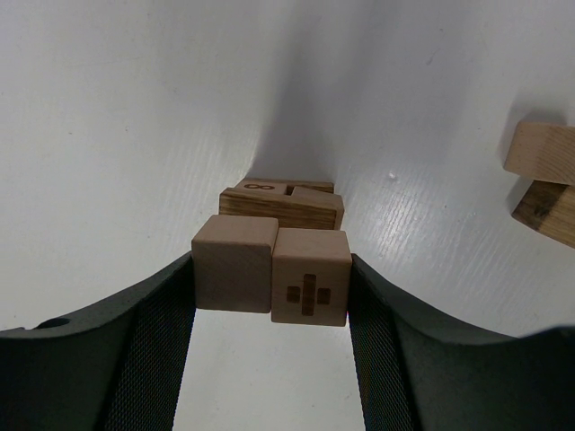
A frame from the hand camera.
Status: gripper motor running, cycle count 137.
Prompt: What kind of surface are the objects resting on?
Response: A plain, light grey surface

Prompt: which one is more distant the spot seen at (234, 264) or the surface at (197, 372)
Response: the surface at (197, 372)

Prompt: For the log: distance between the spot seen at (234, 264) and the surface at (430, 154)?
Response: 15.2 cm

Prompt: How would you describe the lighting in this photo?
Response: Dim, with soft shadows

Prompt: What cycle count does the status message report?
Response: 137 cycles

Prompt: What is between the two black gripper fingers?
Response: Two wooden blocks are side by side between the gripper fingers.

